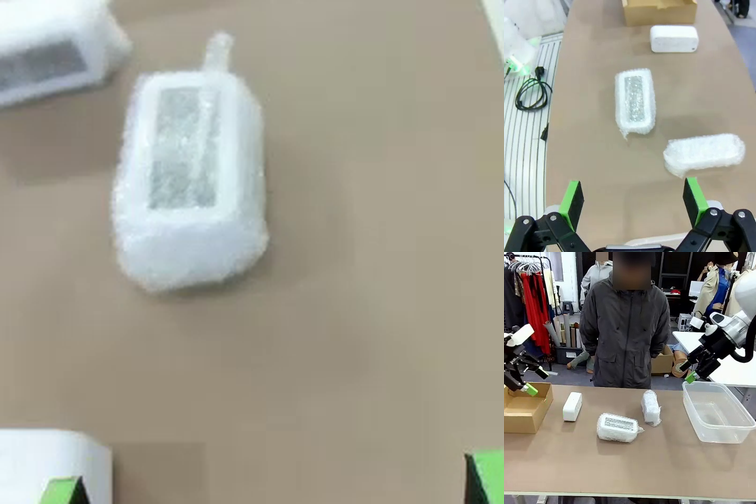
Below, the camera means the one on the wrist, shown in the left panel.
What's the range from the camera to the spot at pixel (229, 246)?
1) 19.6 centimetres
2) 39.8 centimetres
3) 4.7 centimetres
4) 9.6 centimetres
2
Based on this photo, what's the distance between the spot at pixel (317, 394) and the spot at pixel (459, 473)?
1) 9.9 centimetres
2) 4.8 centimetres
3) 2.3 centimetres
4) 20.4 centimetres
1
Estimate how far from the lens the spot at pixel (375, 268) is.
1) 43.8 centimetres
2) 88.9 centimetres
1
Give me the depth of the spot at pixel (212, 28).
1) 54.9 centimetres
2) 37.0 centimetres
1
For this image, determine the depth of the spot at pixel (459, 473).
1) 77.9 centimetres
2) 161.9 centimetres
3) 37.5 centimetres
3
Quick sanity check: the spot at pixel (72, 171) more than 95 centimetres out from the camera?
1) No
2) Yes
1
Tell me if the spot at pixel (194, 132) is nearer to the camera than 30 centimetres.
1) No
2) Yes
1
